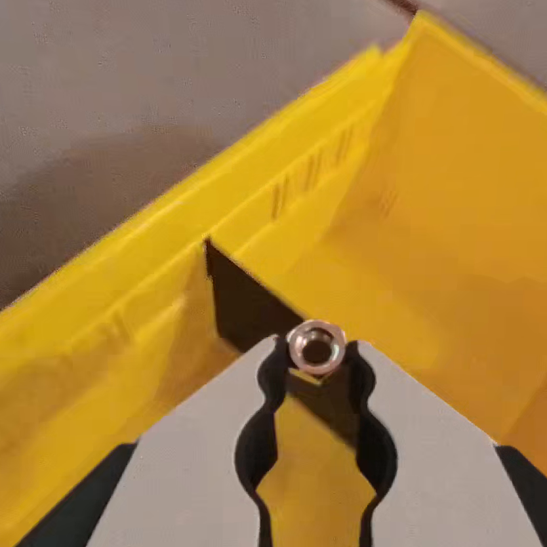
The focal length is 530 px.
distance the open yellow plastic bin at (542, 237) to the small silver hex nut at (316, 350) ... 18.3cm
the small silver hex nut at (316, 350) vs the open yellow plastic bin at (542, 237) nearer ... the small silver hex nut
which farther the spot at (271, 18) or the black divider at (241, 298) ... the spot at (271, 18)
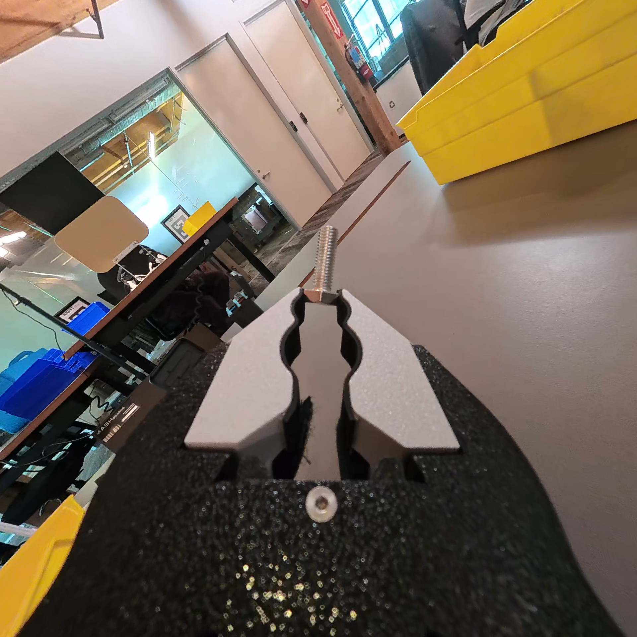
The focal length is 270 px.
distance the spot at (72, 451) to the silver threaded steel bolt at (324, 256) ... 254.9cm
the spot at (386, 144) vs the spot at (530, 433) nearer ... the spot at (530, 433)
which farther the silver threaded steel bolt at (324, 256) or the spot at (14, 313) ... the spot at (14, 313)
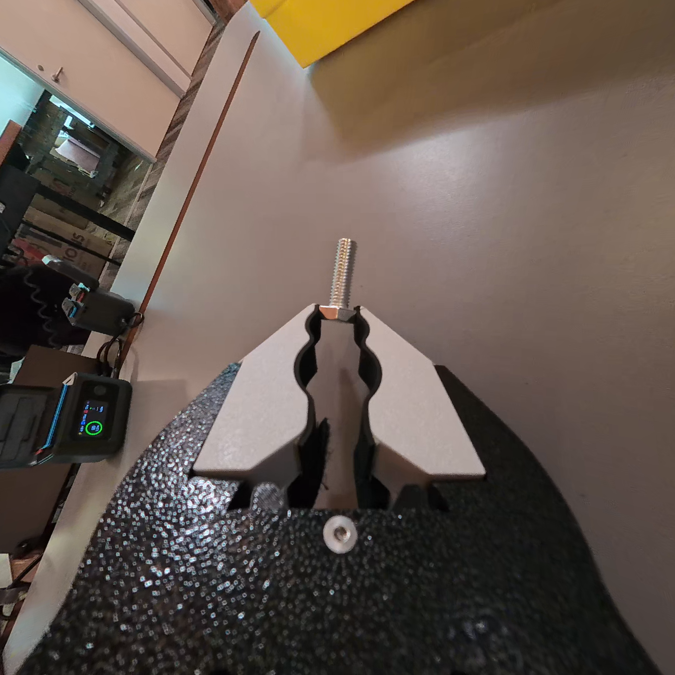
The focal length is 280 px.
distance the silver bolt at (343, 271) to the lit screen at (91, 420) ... 28.5cm
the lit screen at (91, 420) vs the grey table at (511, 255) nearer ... the grey table
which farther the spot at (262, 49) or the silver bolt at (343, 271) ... the spot at (262, 49)
